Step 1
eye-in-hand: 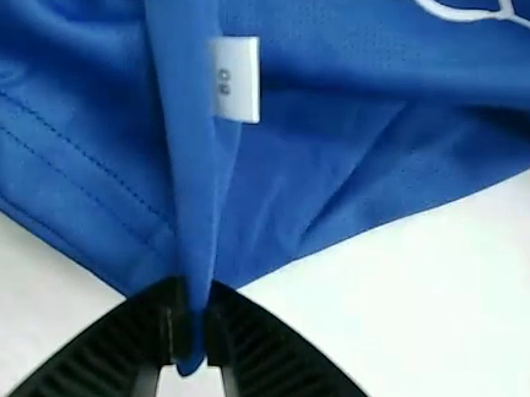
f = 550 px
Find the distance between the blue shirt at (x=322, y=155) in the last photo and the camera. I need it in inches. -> 6.2 in
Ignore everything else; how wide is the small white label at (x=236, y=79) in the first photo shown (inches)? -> 0.4 in
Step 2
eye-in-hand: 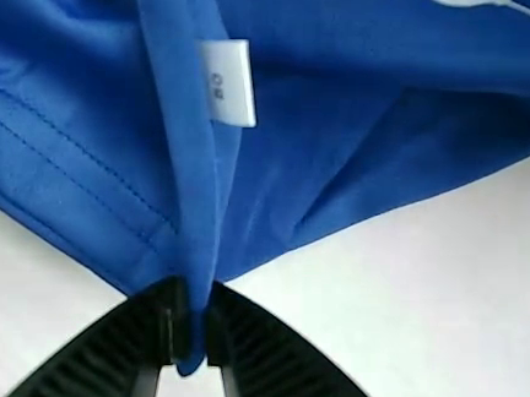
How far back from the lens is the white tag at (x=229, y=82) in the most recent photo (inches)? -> 5.5 in
